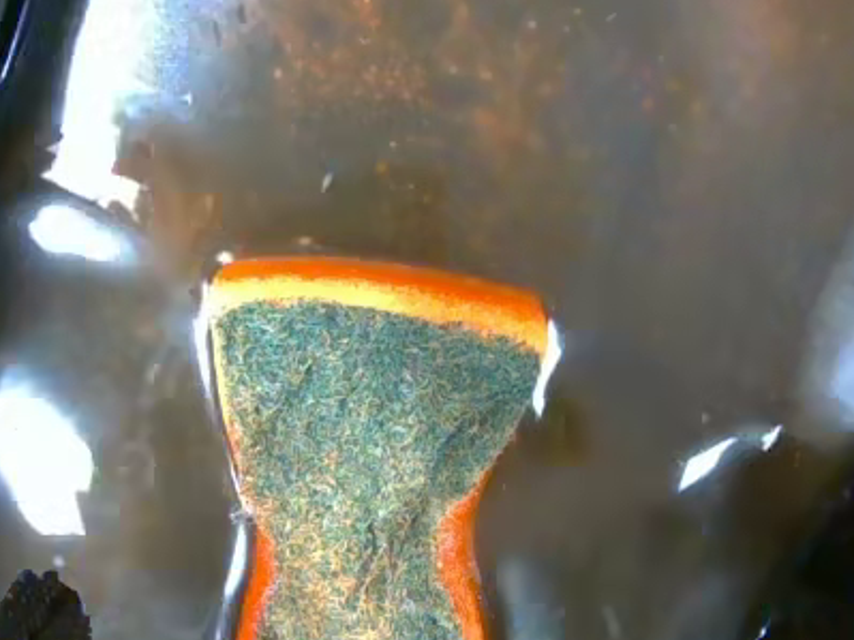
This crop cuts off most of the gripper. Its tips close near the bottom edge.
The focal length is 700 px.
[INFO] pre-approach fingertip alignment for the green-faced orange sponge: left 0.9cm and up 2.2cm
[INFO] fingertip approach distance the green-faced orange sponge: 3.8cm
